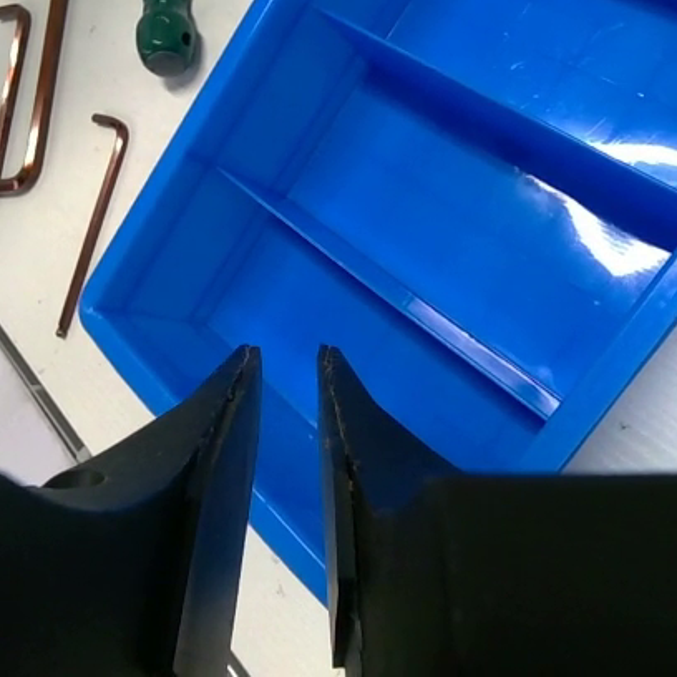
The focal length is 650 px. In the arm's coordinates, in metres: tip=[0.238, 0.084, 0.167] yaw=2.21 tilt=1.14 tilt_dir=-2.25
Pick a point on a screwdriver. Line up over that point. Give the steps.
Screwdriver: pixel (166, 34)
Where the gripper would land: (472, 387)
Error right in the picture: about -0.163 m
Error up in the picture: about 0.202 m
Picture right, in the arm's axes = (cos(yaw), sin(yaw)) = (cos(2.21), sin(2.21)) = (-0.597, 0.803)
Picture up, in the arm's axes = (-sin(yaw), cos(yaw)) = (-0.803, -0.597)
Move = error right * picture right + error up * picture up = -0.163 * (-0.597, 0.803) + 0.202 * (-0.803, -0.597) = (-0.065, -0.251) m
New position = tip + move = (0.238, 0.084) + (-0.065, -0.251) = (0.173, -0.167) m
Length of the move = sqrt((-0.065)^2 + (-0.251)^2) = 0.259 m
Lined up before the move (within 0.02 m)? 0.259 >= 0.02, so no
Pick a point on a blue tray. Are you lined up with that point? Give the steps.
Blue tray: pixel (501, 112)
Where the gripper would land: (472, 387)
Error right in the picture: about 0.029 m
Error up in the picture: about 0.101 m
Picture right, in the arm's axes = (cos(yaw), sin(yaw)) = (cos(2.21), sin(2.21)) = (-0.597, 0.803)
Picture up, in the arm's axes = (-sin(yaw), cos(yaw)) = (-0.803, -0.597)
Move = error right * picture right + error up * picture up = 0.029 * (-0.597, 0.803) + 0.101 * (-0.803, -0.597) = (-0.098, -0.037) m
New position = tip + move = (0.238, 0.084) + (-0.098, -0.037) = (0.140, 0.047) m
Length of the move = sqrt((-0.098)^2 + (-0.037)^2) = 0.105 m
Lined up (within 0.02 m)? 0.105 >= 0.02, so no
